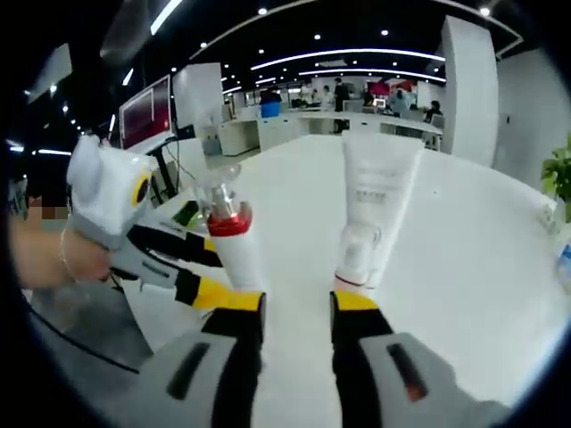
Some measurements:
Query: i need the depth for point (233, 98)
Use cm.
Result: 457.4 centimeters
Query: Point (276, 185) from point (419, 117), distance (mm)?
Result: 3604 millimeters
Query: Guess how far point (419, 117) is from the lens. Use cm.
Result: 262.2 centimeters
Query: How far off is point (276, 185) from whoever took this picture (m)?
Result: 0.510 meters
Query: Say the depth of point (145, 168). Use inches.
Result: 4.4 inches
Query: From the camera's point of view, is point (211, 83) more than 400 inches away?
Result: no
